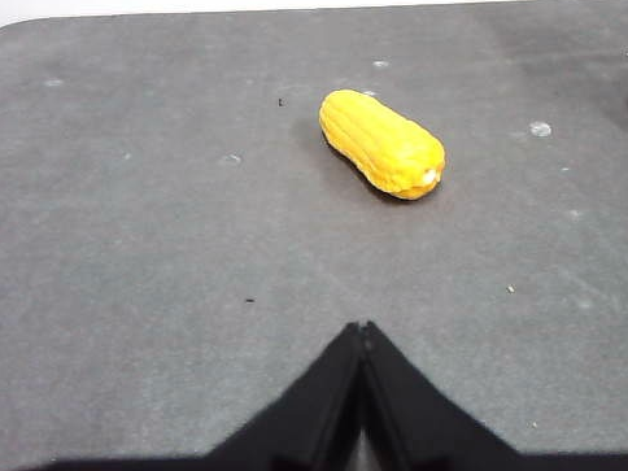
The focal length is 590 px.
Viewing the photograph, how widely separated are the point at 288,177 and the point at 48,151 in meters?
0.184

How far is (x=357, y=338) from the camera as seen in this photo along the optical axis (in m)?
0.120

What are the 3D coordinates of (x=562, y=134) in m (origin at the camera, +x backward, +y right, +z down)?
(-0.425, 0.185, -0.075)

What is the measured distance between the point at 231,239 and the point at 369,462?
0.531 ft

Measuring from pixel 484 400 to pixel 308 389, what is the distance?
0.555ft

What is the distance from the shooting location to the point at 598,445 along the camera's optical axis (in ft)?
0.734

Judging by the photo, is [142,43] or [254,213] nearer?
[254,213]

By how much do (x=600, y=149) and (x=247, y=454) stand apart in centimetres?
39.8

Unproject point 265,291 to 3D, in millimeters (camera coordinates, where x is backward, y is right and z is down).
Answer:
(-308, -25, 29)

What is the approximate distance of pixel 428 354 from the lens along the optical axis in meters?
0.266

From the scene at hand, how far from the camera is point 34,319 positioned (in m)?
0.303

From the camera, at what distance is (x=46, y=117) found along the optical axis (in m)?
0.496

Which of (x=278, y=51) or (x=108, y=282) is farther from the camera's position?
(x=278, y=51)

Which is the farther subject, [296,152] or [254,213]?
[296,152]

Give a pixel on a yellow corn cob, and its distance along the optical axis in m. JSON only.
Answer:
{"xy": [382, 144], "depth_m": 0.356}

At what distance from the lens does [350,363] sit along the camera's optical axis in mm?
107

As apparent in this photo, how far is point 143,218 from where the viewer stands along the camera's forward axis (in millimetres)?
369

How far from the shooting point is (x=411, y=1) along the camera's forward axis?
716mm
